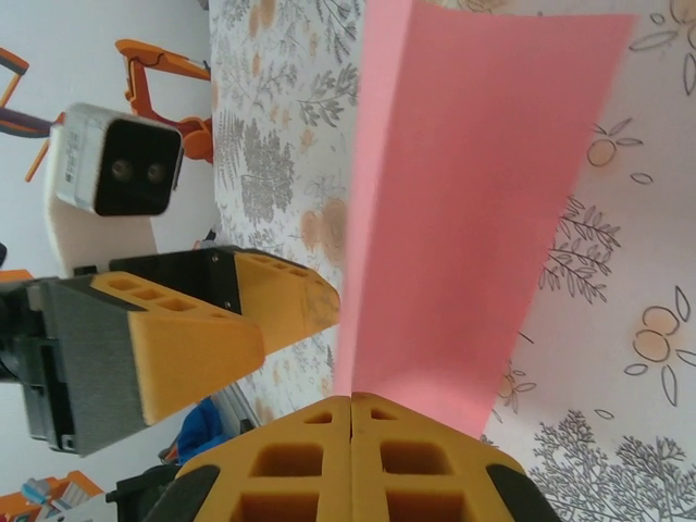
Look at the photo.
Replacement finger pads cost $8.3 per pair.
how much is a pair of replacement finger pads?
A pair costs $8.3.
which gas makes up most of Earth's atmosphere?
Nitrogen makes up most of it, at about 78%.
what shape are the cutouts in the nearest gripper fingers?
They're roughly rectangular or trapezoidal with rounded corners.
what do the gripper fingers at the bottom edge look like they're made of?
They look like yellow-orange plastic, possibly 3D printed.
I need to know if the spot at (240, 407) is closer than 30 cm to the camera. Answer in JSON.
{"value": false}
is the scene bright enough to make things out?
Yes, it's evenly lit and bright enough to see things clearly.
